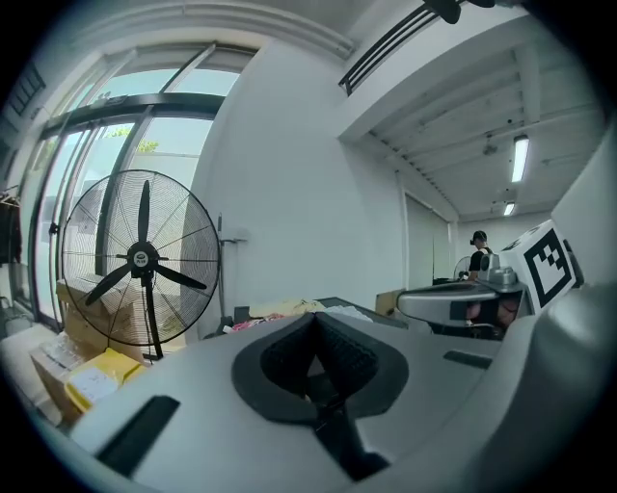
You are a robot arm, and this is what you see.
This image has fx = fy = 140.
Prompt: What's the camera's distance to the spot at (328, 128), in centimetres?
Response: 132 cm

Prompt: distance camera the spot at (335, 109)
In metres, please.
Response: 1.42 m

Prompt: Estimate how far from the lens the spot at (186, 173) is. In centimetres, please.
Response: 100 cm

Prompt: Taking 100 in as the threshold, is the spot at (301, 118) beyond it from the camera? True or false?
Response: false

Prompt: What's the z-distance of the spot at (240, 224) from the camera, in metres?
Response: 0.91 m

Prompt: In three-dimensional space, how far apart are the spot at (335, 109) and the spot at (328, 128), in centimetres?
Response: 46 cm

